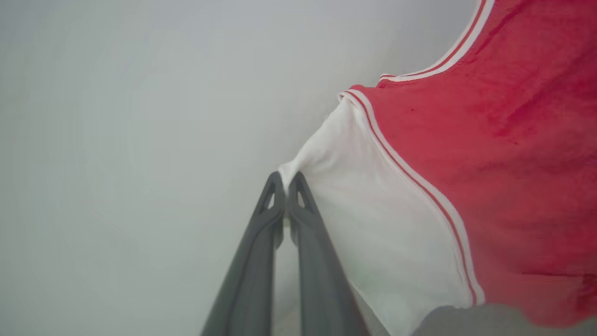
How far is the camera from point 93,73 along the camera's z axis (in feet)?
0.867

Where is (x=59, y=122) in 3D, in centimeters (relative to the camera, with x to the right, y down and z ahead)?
(-28.8, -4.7, 26.4)

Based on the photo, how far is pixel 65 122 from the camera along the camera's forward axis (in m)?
0.266

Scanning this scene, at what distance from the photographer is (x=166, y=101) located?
0.287 meters

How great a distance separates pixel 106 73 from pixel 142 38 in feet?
0.203

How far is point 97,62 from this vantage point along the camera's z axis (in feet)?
0.862

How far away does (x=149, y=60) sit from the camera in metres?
0.271

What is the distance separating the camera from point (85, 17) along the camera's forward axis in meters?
0.251

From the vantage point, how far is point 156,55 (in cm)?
27.2

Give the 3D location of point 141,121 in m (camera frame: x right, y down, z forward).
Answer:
(-0.196, -0.051, 0.285)

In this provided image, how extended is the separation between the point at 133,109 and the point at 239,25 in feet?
0.562

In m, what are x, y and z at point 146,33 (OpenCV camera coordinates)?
(-0.179, -0.153, 0.266)

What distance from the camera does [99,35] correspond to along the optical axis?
0.259 m

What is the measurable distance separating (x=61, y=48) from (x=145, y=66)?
0.095m

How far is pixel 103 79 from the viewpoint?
0.267 meters
